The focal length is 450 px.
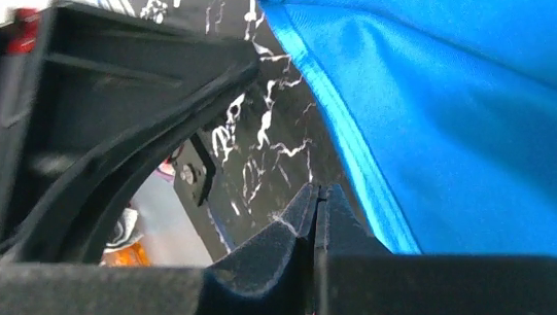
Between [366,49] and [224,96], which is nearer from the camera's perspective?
[366,49]

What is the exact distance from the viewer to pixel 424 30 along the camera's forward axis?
166 mm

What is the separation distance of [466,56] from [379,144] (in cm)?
5.6

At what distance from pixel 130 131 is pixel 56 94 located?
3.2 cm

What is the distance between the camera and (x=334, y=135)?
0.682ft

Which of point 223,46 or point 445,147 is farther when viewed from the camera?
point 223,46

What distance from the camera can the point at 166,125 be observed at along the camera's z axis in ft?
0.610

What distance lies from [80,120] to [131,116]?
18 mm

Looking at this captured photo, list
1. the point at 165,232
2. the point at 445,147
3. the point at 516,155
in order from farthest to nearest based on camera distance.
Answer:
the point at 165,232, the point at 445,147, the point at 516,155

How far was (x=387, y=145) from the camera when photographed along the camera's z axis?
19.0 centimetres

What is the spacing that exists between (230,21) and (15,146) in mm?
169

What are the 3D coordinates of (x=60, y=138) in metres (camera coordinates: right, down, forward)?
(-0.081, -0.007, 0.179)

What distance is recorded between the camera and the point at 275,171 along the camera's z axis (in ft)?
1.001

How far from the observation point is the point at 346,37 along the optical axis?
187 millimetres

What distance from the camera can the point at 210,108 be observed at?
0.208 metres

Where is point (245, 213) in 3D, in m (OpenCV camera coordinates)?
(-0.025, 0.045, 0.369)

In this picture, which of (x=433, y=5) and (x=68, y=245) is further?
(x=68, y=245)

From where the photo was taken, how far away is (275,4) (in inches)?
8.50

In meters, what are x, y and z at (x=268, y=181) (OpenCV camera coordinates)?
(-0.006, 0.017, 0.319)

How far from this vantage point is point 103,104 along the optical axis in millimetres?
184

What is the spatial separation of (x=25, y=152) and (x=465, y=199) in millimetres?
162

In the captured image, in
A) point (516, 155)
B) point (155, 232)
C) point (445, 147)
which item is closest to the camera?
point (516, 155)

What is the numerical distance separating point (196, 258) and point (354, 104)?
36.9 centimetres
